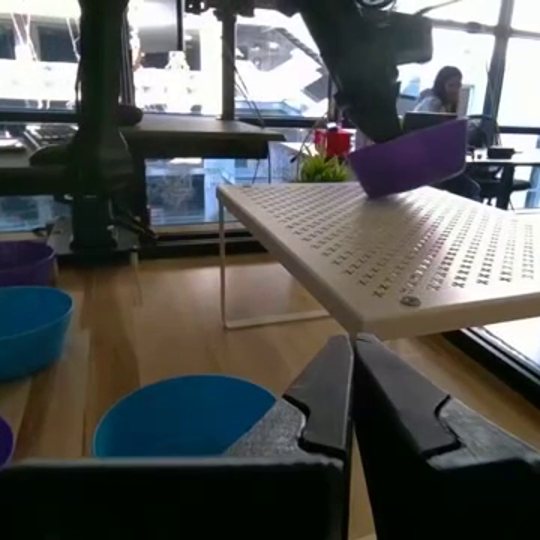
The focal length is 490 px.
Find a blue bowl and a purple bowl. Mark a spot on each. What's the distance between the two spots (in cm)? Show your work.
Blue bowl: pixel (8, 312), depth ≈ 48.0 cm
Purple bowl: pixel (417, 159), depth ≈ 45.0 cm
Offset across the image ≈ 42.6 cm
Depth offset = 48.0 - 45.0 = 3.0 cm
Total distance = √(offset across the image² + depth offset²) = √(42.6² + 3.0²) = 42.7 cm
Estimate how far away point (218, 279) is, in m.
0.665
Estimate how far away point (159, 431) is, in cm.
33.5
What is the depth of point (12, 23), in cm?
283.7
